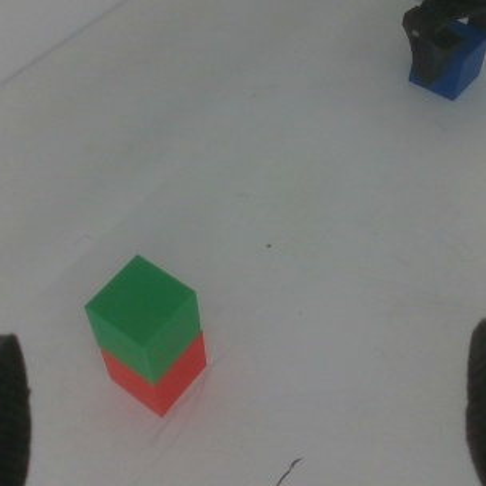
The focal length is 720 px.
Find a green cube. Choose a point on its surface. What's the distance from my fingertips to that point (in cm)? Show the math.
Where the fingertips would meet: pixel (254, 387), depth ≈ 11.9 cm
Green cube: pixel (143, 309), depth ≈ 43.6 cm
Forward = object depth − fingertip depth = 43.6 − 11.9 = 31.7 cm
Right of the fingertips ≈ -5.6 cm
Down from the fingertips ≈ 3.6 cm
Total distance = √(forward² + right² + down²) = √(31.7² + (-5.6)² + 3.6²) = 32.4 cm
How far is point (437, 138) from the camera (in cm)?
67.9
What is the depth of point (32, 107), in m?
0.742
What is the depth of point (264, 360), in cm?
54.5
